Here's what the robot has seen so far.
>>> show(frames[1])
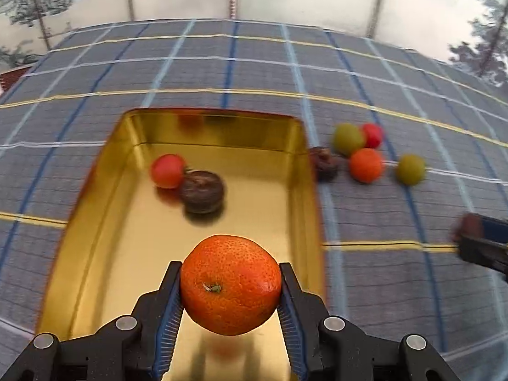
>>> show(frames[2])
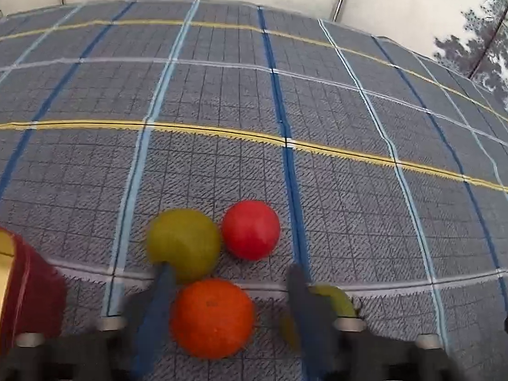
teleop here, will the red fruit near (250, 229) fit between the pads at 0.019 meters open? nope
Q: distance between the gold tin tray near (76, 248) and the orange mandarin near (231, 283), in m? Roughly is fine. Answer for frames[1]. Looks like 0.15 meters.
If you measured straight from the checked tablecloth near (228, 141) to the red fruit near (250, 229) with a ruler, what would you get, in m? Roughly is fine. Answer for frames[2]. Somewhere around 0.09 meters.
